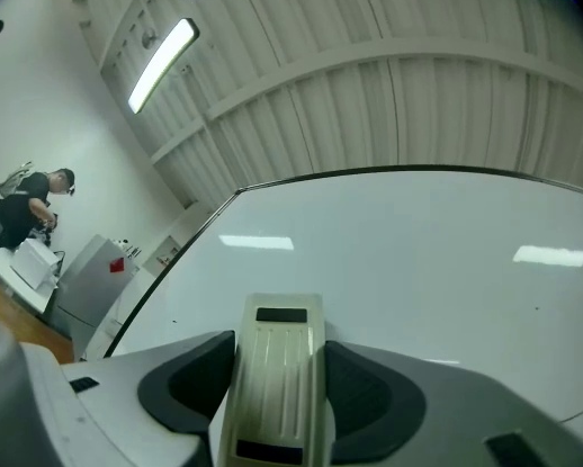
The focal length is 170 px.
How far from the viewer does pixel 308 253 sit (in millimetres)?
169

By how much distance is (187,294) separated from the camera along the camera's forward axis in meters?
0.185

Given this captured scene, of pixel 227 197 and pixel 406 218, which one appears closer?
pixel 406 218

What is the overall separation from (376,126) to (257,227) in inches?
50.88

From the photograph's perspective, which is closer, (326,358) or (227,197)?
(326,358)

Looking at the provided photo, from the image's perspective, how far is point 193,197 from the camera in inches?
92.86

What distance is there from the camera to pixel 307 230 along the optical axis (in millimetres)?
199

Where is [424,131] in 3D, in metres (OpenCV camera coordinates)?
(0.915, -0.731, 0.932)

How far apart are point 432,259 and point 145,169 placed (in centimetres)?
271.6

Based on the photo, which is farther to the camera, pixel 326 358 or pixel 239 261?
pixel 239 261

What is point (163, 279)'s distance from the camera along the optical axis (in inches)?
9.13

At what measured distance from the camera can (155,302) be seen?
0.638 feet

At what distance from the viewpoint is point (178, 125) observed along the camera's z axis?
1.499 metres

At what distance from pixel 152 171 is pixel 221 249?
249.7cm

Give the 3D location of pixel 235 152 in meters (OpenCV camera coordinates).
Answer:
(-0.561, -0.839, 1.635)

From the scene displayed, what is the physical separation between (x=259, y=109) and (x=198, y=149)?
35.11 inches

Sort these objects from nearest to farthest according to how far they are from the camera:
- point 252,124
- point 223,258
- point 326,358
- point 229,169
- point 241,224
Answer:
point 326,358
point 223,258
point 241,224
point 252,124
point 229,169

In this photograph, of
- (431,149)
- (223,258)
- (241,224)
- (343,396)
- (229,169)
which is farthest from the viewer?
(229,169)

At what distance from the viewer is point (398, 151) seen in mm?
1102

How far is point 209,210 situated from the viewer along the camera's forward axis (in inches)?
97.76

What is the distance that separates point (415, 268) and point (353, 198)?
0.410ft

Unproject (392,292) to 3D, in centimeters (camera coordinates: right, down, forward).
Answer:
(7.4, 4.1, 11.0)

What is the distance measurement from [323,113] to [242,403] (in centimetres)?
148.0
